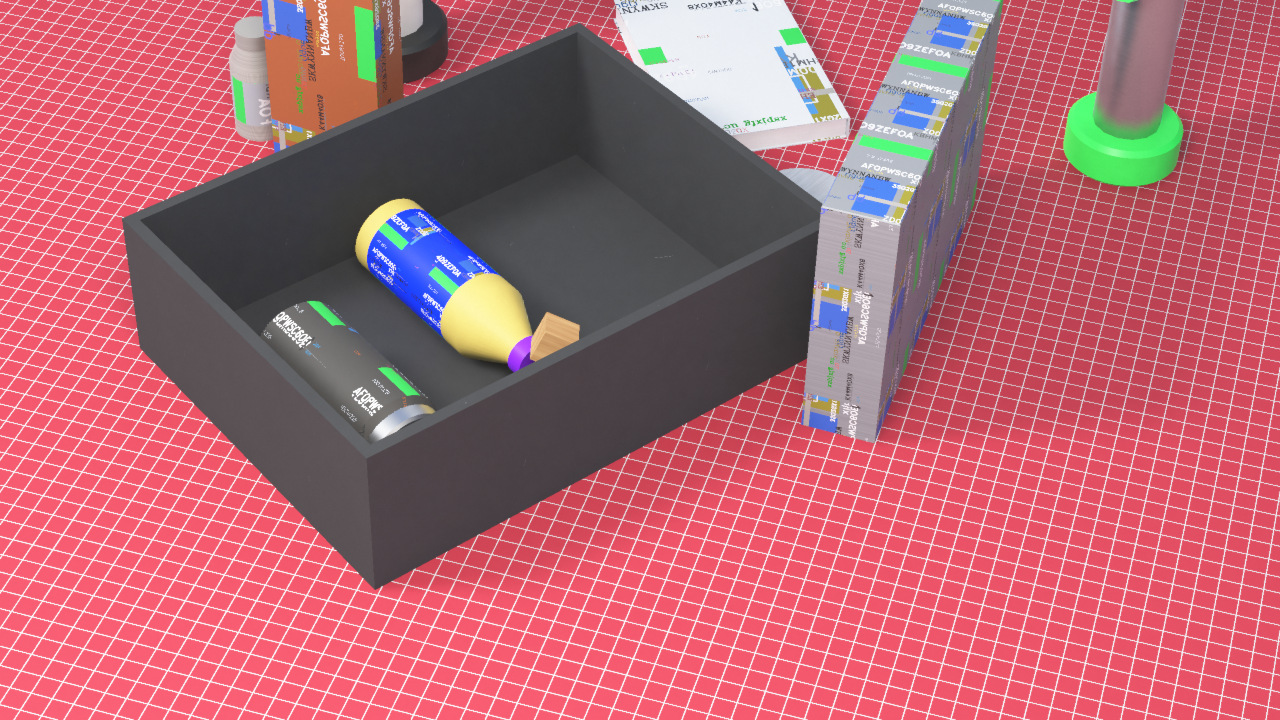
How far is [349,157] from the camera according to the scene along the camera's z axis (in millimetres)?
1864

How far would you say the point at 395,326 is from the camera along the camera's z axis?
73.48 inches

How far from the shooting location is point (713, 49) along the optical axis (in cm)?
211.0

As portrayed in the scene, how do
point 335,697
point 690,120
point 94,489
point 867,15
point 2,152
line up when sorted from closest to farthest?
point 335,697
point 94,489
point 690,120
point 2,152
point 867,15

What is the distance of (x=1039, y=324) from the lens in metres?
1.891

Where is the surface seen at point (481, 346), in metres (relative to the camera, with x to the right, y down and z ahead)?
(-0.112, -0.010, 1.803)

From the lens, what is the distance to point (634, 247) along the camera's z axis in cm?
194.1

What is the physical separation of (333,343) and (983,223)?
53.9 centimetres

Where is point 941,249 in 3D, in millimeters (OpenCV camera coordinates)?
(222, -81, 1878)

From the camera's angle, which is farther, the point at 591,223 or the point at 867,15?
the point at 867,15

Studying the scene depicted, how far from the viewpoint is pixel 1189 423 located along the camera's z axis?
181.5cm

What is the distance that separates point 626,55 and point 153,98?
39.1cm

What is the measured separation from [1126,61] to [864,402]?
1.278 feet

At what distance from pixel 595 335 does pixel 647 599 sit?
177 millimetres

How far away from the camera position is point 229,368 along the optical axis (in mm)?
1720

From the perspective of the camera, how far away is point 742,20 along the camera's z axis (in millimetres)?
2143

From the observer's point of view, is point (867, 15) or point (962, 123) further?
point (867, 15)
